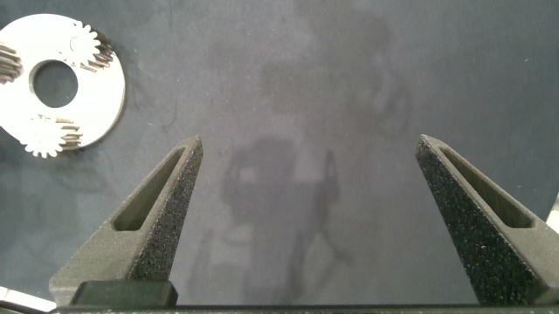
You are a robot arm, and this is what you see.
> Check whether the distance from the camera to pixel (206, 63) is below 58 cm.
A. No B. Yes
B.
> From pixel (53, 14), how far is pixel (294, 249)?
A. 65.9 cm B. 36.1 cm
B.
> What is the distance between the camera and pixel (220, 202)?
A. 49.1 cm B. 31.7 cm C. 20.5 cm
B.
> How far is pixel (509, 161) from me, looking through this camera?
A. 32.9 cm B. 62.6 cm C. 119.1 cm
A.
> Could you work out the distance between pixel (146, 146) and pixel (509, 161)?
A. 41.5 cm B. 63.9 cm C. 98.3 cm
A.
> How far into the scene is pixel (294, 249), counting from the camera?
A. 21.2 cm B. 13.8 cm C. 32.6 cm D. 50.0 cm
C.
